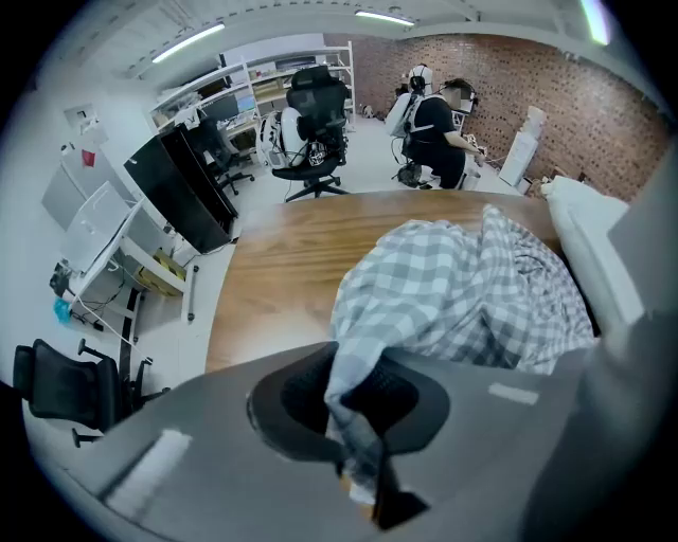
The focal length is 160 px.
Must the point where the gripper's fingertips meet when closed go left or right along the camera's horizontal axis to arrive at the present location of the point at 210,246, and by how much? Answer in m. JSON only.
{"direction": "left", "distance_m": 1.130}

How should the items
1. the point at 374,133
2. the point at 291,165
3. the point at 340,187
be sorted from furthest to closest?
the point at 374,133 → the point at 340,187 → the point at 291,165

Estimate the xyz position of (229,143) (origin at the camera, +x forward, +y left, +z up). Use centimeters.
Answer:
(129.6, 126.3, 131.0)

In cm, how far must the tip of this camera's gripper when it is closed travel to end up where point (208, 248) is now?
154.1

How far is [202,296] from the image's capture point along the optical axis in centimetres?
93.9

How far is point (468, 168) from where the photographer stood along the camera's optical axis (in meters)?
1.18

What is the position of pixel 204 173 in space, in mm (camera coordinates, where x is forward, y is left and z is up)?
(933, 1100, 707)

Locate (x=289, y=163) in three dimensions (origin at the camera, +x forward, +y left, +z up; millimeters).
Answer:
(891, 343, 622)

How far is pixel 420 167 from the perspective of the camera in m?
1.39

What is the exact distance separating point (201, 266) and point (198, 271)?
0.05m

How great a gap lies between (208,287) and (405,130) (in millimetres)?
1979

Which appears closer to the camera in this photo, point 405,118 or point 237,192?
point 405,118

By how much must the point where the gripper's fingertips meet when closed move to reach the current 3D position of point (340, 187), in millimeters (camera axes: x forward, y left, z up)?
(1374, 46, 780)

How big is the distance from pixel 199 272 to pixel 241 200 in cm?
87.3

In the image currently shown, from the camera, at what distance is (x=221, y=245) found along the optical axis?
116.8cm

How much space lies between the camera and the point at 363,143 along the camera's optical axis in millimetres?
2181

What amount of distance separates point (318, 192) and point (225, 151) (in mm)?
1224

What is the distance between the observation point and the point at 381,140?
227.5cm

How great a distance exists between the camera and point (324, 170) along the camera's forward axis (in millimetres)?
960

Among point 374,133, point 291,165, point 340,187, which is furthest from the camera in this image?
point 374,133

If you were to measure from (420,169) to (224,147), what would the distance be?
2062 millimetres

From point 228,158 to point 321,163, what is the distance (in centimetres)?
127.3

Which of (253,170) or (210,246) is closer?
(210,246)

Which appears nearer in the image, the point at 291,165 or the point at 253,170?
the point at 291,165

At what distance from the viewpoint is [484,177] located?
167.1 cm

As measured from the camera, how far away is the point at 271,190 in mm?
1543
